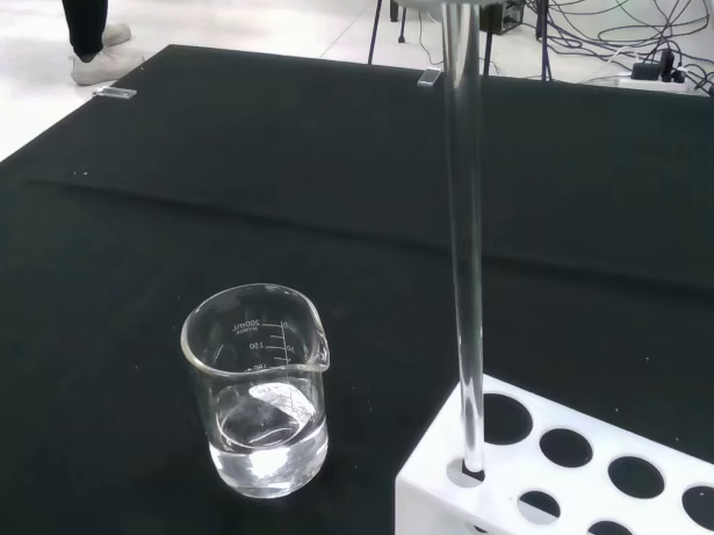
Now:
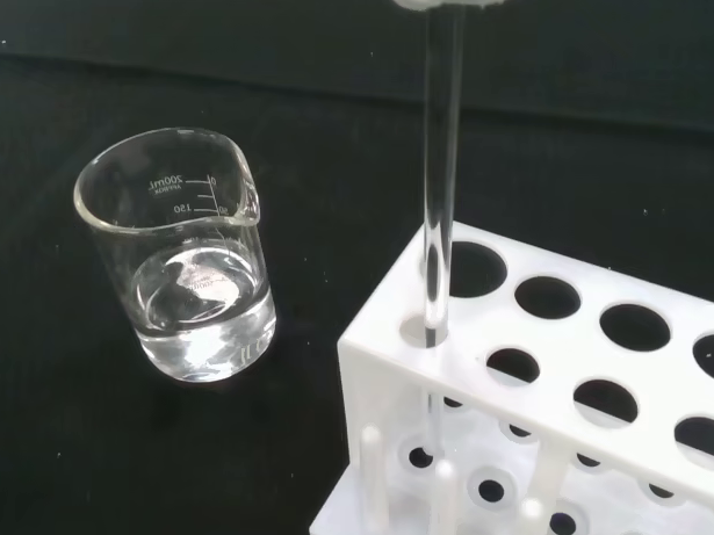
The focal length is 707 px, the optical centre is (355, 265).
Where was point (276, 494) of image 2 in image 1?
out of view
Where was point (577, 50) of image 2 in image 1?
[589, 207]
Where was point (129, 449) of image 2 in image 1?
out of view
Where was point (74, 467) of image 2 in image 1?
out of view
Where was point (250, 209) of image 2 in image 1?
[320, 358]
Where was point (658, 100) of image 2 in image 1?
[661, 257]
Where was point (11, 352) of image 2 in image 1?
[98, 462]
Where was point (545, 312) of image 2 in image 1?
[564, 461]
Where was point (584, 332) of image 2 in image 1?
[596, 480]
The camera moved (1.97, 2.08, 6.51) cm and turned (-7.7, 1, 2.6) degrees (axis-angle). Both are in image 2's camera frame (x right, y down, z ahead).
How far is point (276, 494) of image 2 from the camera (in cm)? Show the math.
Match in image 1: out of view, so can't triangulate
Estimated depth ≈ 29.1 cm
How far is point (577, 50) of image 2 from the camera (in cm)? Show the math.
Match in image 1: (589, 207)
Lens distortion: small
Without the rotation = (589, 207) rotated by (7.7, -1, -2.6) degrees = (575, 100)
Shift in y = 100 - 50 = 50 px
Pixels from centre = 100 - 265 = -165 px
Depth = (focal length · move down - pixels from centre · move ahead) / shift = (707 · 2.08 - (-165) · 6.51) / 50 = (1470.56 - (-1074.15)) / 50 = 2544.71 / 50 = 50.9 cm
